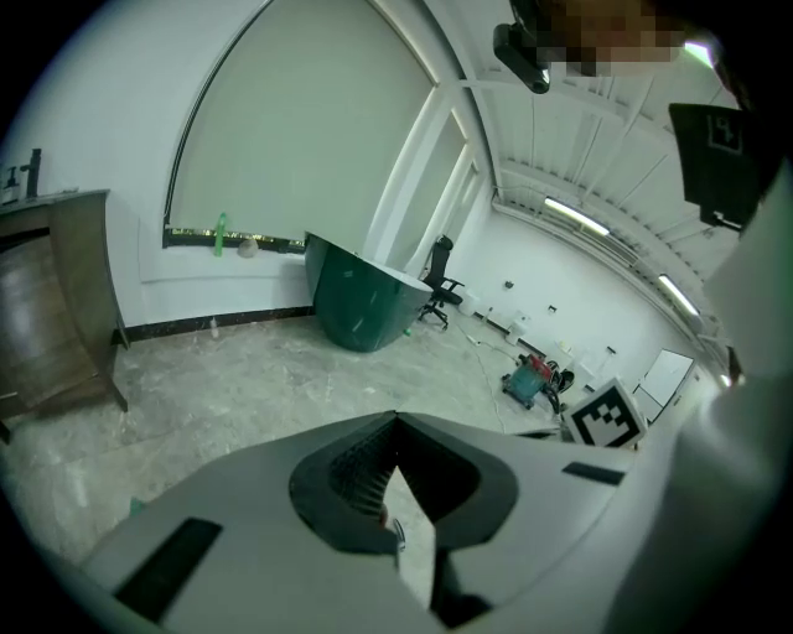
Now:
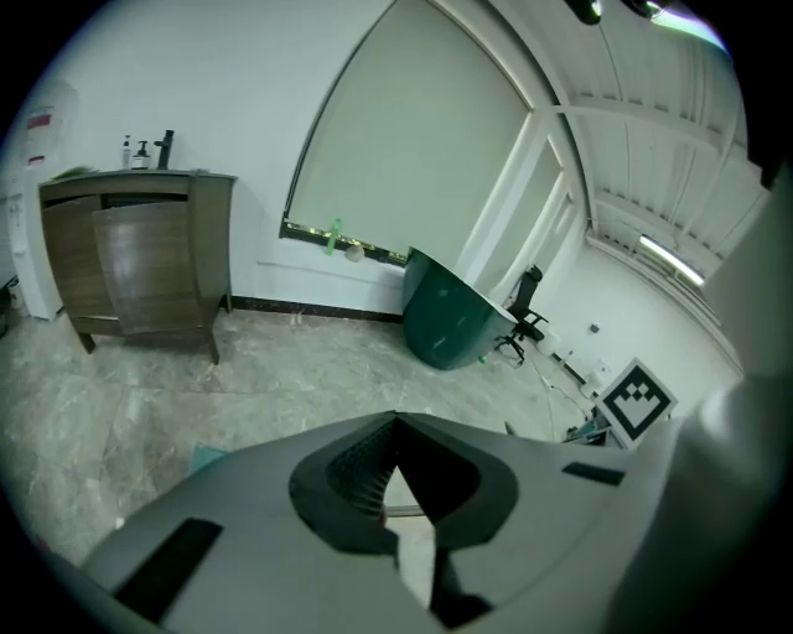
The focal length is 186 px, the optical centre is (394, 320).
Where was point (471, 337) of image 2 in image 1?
[387, 312]
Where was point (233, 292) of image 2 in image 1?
[126, 324]
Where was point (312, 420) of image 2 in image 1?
[236, 444]
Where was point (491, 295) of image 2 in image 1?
[406, 270]
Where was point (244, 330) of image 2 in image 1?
[146, 363]
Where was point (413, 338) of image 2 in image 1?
[329, 327]
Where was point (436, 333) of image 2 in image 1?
[350, 318]
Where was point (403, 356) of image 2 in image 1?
[323, 348]
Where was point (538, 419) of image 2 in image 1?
[472, 376]
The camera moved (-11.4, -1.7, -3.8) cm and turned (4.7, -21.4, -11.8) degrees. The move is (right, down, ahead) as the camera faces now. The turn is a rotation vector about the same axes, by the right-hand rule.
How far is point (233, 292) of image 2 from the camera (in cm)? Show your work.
Match in image 1: (126, 324)
Lens distortion: too large to triangulate
Estimated depth ≈ 92.9 cm
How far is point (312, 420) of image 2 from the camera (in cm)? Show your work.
Match in image 1: (236, 444)
Lens distortion: too large to triangulate
Estimated depth ≈ 68.9 cm
